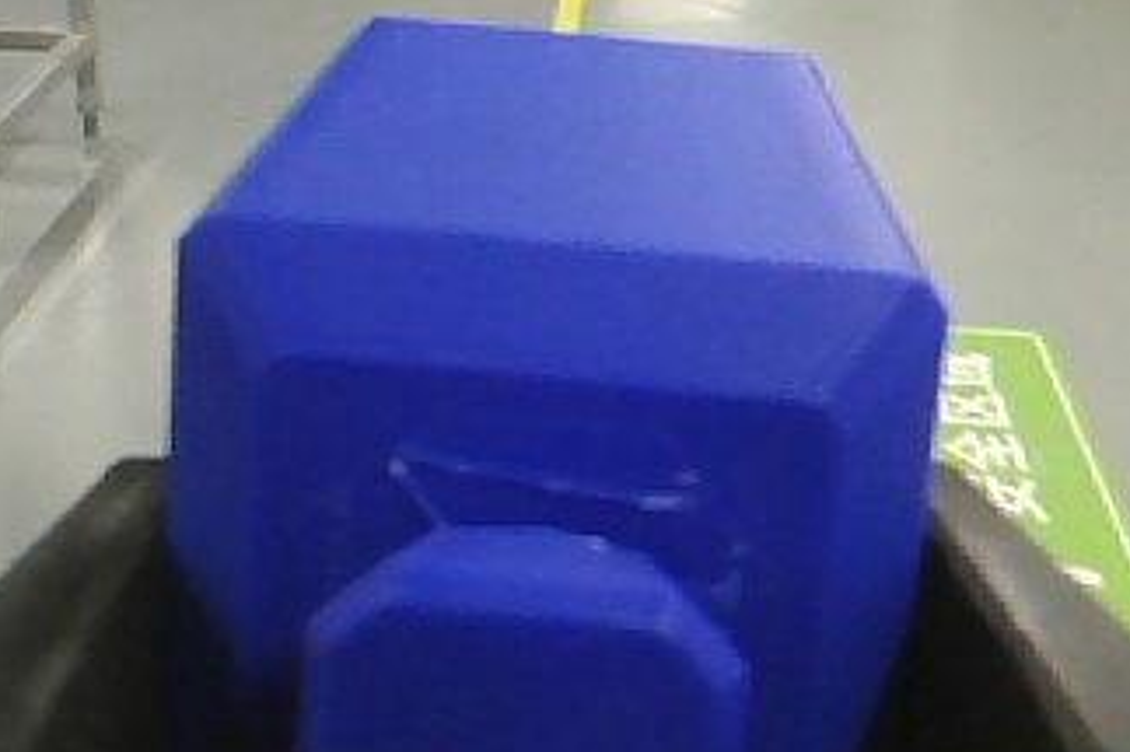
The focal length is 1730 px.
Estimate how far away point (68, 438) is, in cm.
213.7
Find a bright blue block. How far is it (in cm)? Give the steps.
Pixel: (530, 281)
Edges: (177, 465), (923, 532)
Apparent size = sqrt((923 - 177)^2 + (532 - 465)^2) = 749 px
True size: about 4.6 cm
Depth = focal length * true size / apparent size = 1730 * 4.6 / 749 = 10.6 cm
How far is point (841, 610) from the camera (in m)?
0.101
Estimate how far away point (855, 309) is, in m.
0.102
